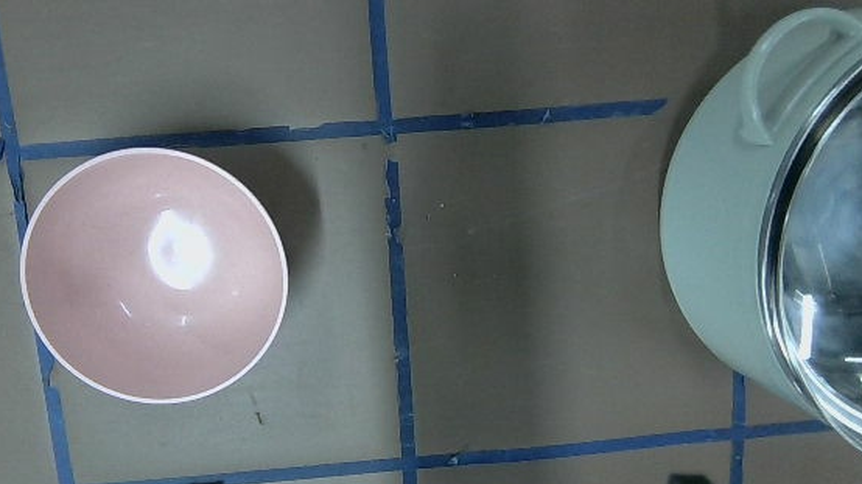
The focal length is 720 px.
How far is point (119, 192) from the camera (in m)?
0.44
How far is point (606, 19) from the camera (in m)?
0.46
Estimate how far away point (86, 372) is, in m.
0.42
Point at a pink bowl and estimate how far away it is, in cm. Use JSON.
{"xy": [154, 268], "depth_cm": 46.4}
